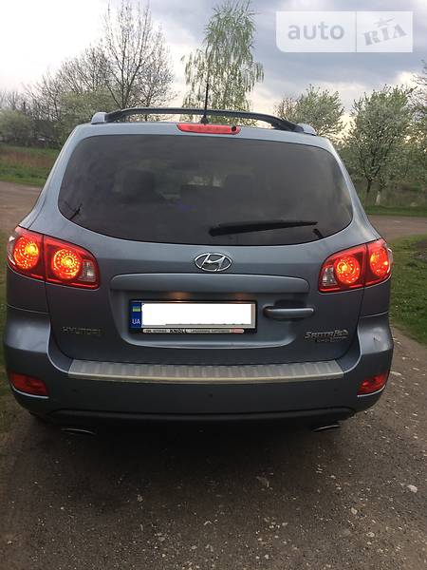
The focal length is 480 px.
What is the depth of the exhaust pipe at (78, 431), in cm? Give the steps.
Endpoints: (61, 429), (95, 432)
Actual size ≈ 16.2 cm
Apparent size = √((95 − 61)² + (432 − 429)²) = 34 px
Distance from the camera = focal length × actual size / apparent size = 480 × 16.2 / 34 = 228.7 cm
